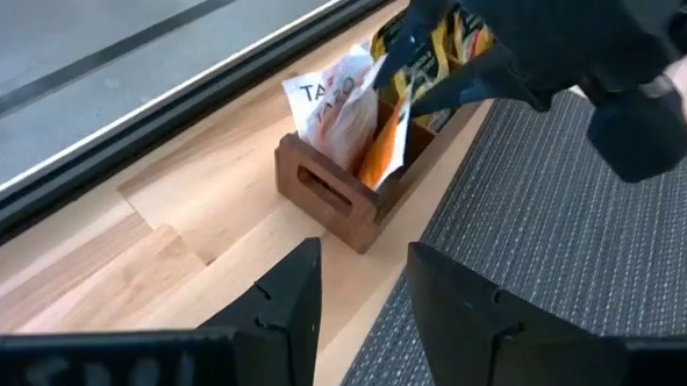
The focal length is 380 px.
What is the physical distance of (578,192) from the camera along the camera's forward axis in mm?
311

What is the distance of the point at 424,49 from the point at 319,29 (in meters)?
0.132

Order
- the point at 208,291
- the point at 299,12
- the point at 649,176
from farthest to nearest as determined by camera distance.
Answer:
the point at 299,12, the point at 208,291, the point at 649,176

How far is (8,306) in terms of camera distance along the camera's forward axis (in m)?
0.211

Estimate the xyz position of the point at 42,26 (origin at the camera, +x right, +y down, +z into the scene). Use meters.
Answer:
(-1.231, -0.681, 1.491)

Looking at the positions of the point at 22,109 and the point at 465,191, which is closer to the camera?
the point at 465,191

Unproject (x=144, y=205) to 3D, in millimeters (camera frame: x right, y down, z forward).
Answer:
(-136, 8, 253)

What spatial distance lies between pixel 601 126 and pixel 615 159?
0.016 m

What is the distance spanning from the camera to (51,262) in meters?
0.226

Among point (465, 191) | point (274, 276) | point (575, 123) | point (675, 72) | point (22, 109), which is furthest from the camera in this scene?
point (22, 109)

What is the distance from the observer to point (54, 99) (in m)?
1.319

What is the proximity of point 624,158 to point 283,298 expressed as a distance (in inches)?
6.20

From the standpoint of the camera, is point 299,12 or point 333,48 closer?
point 333,48

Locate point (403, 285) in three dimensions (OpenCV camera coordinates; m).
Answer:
(0.040, 0.061, 0.252)

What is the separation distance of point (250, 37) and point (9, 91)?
91.0 centimetres

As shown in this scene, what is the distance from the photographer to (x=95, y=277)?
0.226 meters

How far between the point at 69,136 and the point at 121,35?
546 millimetres

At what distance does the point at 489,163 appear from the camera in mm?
314

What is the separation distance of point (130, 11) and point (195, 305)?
1.839 m

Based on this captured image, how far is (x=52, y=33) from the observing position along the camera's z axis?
4.861ft

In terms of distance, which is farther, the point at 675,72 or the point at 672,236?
the point at 675,72

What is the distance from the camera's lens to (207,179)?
26.9 centimetres

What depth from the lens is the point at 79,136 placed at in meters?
1.252
